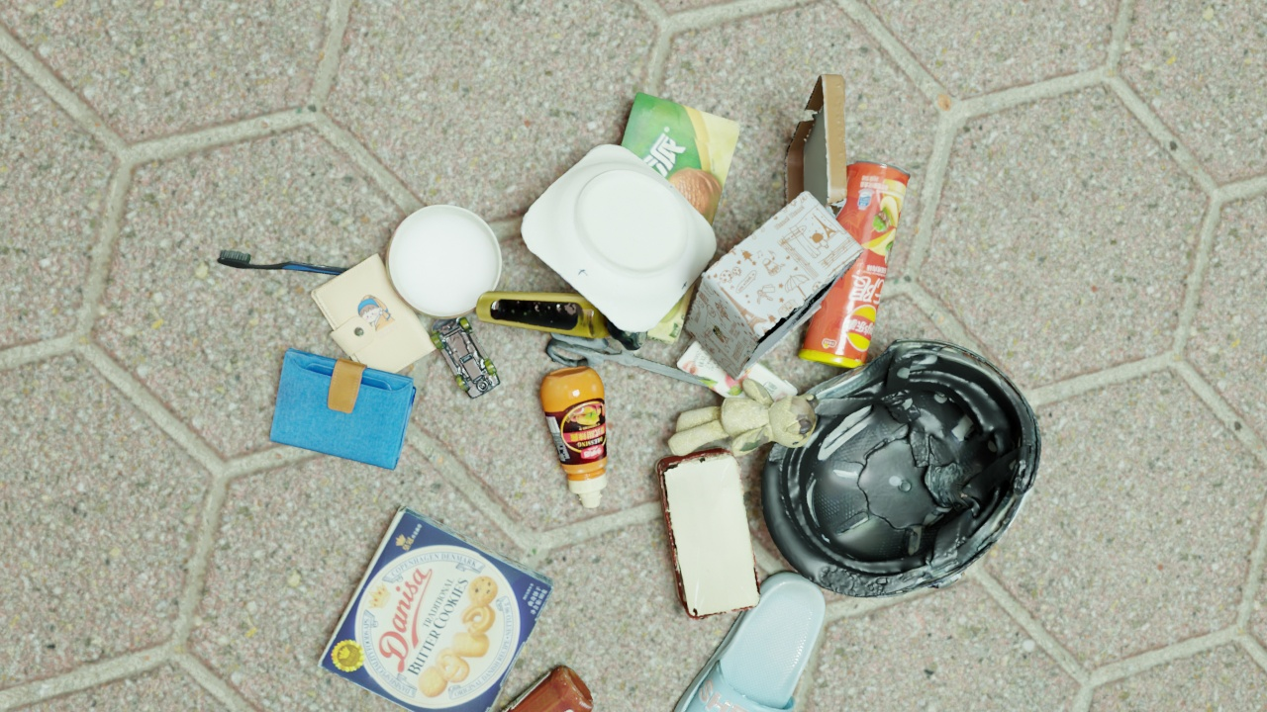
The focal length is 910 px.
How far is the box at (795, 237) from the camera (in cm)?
87.3
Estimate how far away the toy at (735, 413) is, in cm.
90.9
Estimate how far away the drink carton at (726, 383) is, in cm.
96.7
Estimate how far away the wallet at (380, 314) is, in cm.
93.4
